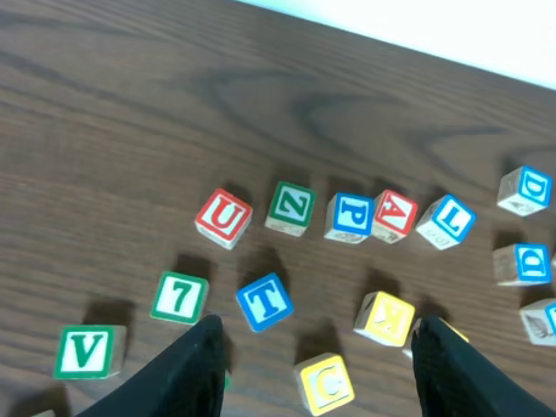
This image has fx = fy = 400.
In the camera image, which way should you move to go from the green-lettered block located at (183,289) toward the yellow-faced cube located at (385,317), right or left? right
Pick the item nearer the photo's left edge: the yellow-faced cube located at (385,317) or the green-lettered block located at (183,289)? the green-lettered block
